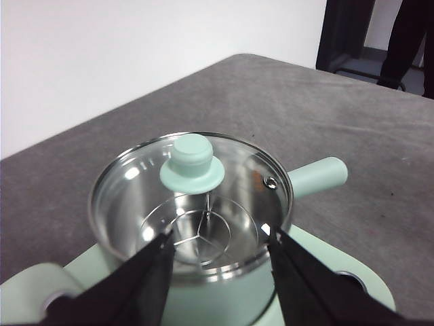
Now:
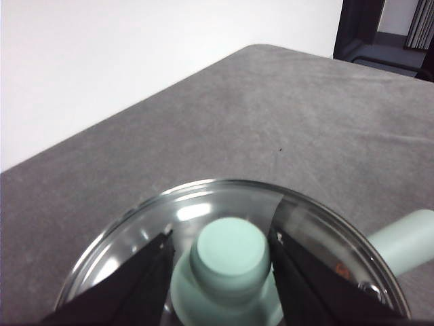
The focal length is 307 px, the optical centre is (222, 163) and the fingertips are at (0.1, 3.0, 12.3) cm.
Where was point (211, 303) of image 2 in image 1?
[183, 177]
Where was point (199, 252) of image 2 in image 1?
[175, 146]
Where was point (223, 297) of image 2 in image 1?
[187, 166]
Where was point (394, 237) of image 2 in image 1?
[309, 170]
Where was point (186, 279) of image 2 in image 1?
[169, 168]
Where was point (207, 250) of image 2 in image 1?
[179, 145]
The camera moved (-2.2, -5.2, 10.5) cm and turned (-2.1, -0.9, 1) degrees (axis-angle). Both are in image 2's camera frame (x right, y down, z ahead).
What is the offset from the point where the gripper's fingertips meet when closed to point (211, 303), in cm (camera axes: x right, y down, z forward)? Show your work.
Same point in image 1: (183, 177)
Lens distortion: small
With the camera's turn undone = (183, 177) rotated by (2.1, 0.9, -1) degrees = (188, 166)
Disparity in y = 166 − 303 = -137 px
Pixels from centre = 166 − 163 = 3 px
Depth = (focal length × move down − pixels from centre × move ahead) / disparity = (307 × (-5.2) − 3 × 10.5) / (-137) = (-1596.4 − 31.5) / (-137) = -1627.9 / (-137) = 11.9 cm
Right of the camera = (x − centre x) × depth / focal length = (211 − 222) × 11.9 / 307 = -0.4 cm
Down from the camera = (y − centre y) × depth / focal length = (303 − 163) × 11.9 / 307 = 5.4 cm
From the fingertips = (right, down, depth) − fingertips = (-0.4, 5.4, 11.9) − (0.1, 3.0, 12.3) = (-0.5, 2.4, -0.4) cm
Is that point where the fingertips would close? no
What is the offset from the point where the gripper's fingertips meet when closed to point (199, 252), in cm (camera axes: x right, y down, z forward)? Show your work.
Same point in image 1: (175, 146)
Lens distortion: small
With the camera's turn undone = (175, 146) rotated by (2.1, 0.9, -1) degrees = (179, 136)
Disparity in y = 136 − 252 = -116 px
Pixels from centre = 136 − 163 = -27 px
Depth = (focal length × move down − pixels from centre × move ahead) / disparity = (307 × (-5.2) − (-27) × 10.5) / (-116) = (-1596.4 − (-283.5)) / (-116) = -1312.9 / (-116) = 11.3 cm
Right of the camera = (x − centre x) × depth / focal length = (199 − 222) × 11.3 / 307 = -0.8 cm
Down from the camera = (y − centre y) × depth / focal length = (252 − 163) × 11.3 / 307 = 3.3 cm
From the fingertips = (right, down, depth) − fingertips = (-0.8, 3.3, 11.3) − (0.1, 3.0, 12.3) = (-0.9, 0.3, -1.0) cm
Is that point where the fingertips would close? yes
